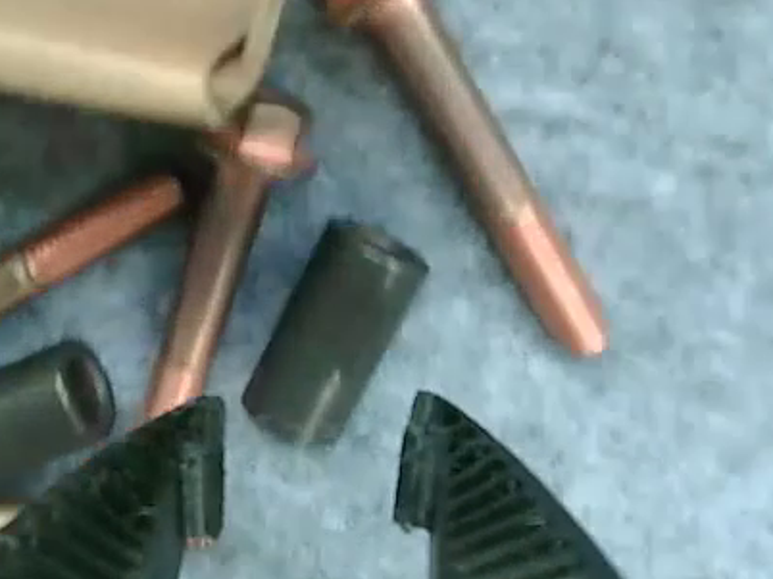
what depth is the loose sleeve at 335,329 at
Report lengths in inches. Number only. 5.4
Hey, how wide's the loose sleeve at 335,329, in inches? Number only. 0.7
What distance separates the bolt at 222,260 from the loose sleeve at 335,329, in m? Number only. 0.021
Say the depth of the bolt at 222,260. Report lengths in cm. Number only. 13.5
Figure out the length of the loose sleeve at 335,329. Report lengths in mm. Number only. 39
